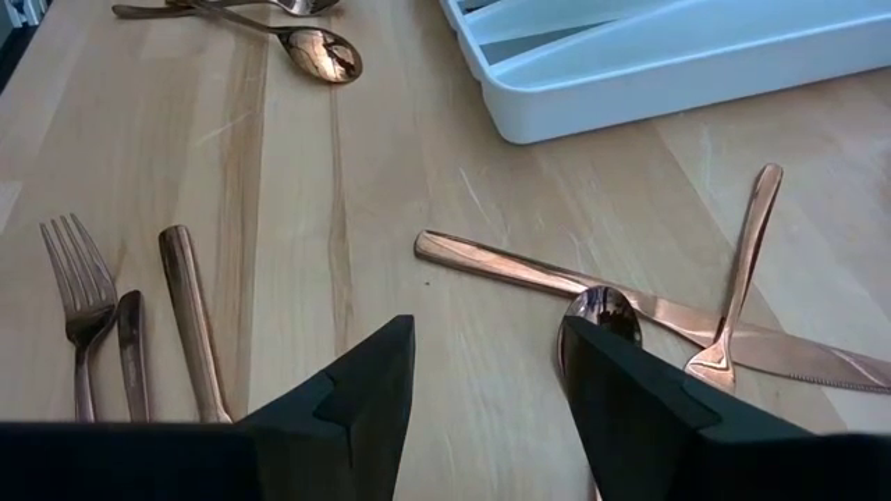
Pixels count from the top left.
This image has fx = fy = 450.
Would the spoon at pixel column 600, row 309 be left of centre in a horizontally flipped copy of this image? yes
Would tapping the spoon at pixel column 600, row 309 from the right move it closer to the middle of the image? yes
